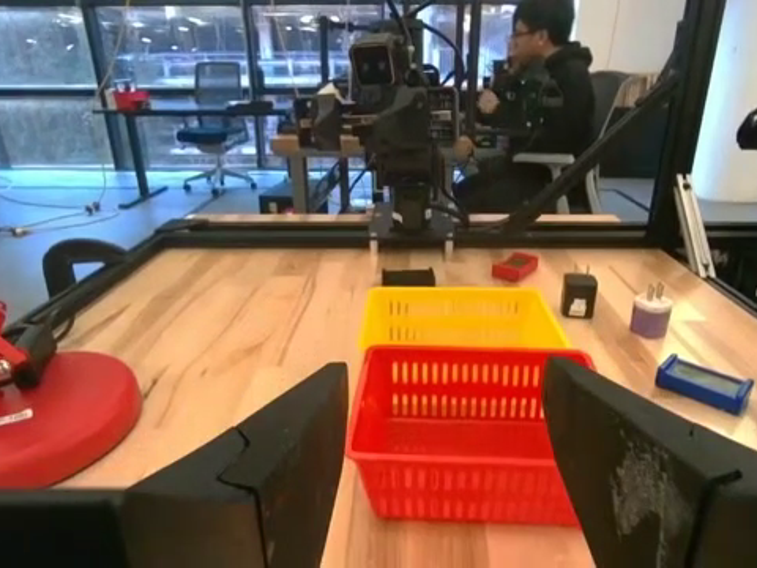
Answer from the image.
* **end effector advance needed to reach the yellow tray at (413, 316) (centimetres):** 33.1
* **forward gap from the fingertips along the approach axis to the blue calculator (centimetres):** 24.4
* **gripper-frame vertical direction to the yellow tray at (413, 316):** down
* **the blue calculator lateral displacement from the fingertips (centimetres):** 22.7 to the right
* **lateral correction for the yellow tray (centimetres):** 0.4 to the left
